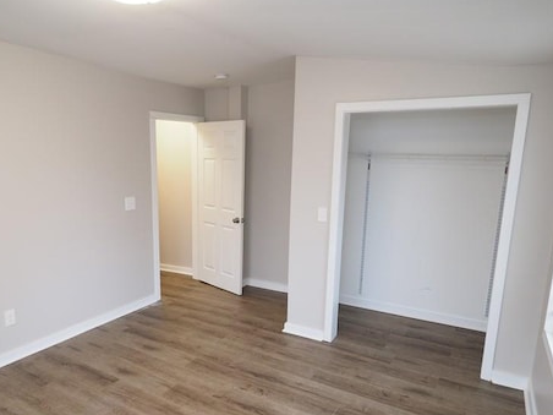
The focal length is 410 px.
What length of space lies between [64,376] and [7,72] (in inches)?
90.8

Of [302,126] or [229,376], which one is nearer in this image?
[229,376]

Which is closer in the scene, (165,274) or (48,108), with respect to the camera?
(48,108)

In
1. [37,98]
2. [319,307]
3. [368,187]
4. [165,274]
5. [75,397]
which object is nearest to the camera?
[75,397]

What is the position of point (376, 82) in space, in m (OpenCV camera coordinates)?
(0.77, -0.96, 3.33)

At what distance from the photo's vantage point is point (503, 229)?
306 centimetres

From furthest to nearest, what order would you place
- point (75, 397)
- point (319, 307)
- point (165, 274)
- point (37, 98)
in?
1. point (165, 274)
2. point (319, 307)
3. point (37, 98)
4. point (75, 397)

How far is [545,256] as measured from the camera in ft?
9.78

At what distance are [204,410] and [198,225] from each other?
301 cm

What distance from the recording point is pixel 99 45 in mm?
2986

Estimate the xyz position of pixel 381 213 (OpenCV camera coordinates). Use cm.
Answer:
(112, 8, 450)

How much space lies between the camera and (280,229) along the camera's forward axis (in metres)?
5.03

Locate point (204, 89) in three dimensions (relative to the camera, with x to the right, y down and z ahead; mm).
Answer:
(-912, -1461, 5172)

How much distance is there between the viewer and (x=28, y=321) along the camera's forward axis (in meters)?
3.17

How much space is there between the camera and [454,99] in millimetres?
3108

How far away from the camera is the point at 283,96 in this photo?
4.82 metres

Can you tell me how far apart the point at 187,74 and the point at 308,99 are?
1308 millimetres

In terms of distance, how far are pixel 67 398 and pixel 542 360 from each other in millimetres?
3142

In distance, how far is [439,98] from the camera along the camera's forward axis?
3.15 meters

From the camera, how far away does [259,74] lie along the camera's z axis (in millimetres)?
4192

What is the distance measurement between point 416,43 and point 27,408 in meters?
3.42

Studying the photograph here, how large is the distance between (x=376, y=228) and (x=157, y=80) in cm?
285
